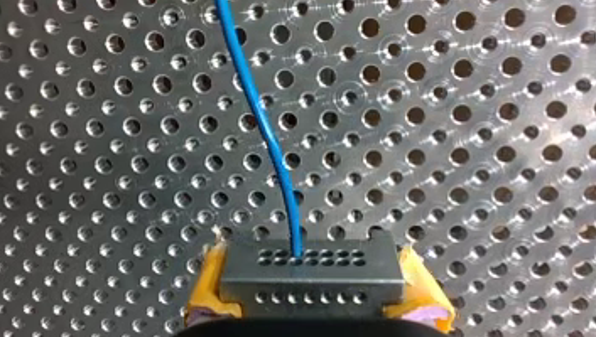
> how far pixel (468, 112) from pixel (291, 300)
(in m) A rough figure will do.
0.15 metres.
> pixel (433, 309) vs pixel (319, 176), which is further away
Pixel (319, 176).
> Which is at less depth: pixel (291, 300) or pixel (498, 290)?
Pixel (291, 300).
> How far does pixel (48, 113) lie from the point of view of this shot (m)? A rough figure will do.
0.26 metres.
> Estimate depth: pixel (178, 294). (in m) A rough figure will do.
0.29 metres.
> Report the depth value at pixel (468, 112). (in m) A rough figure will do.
0.23 metres.
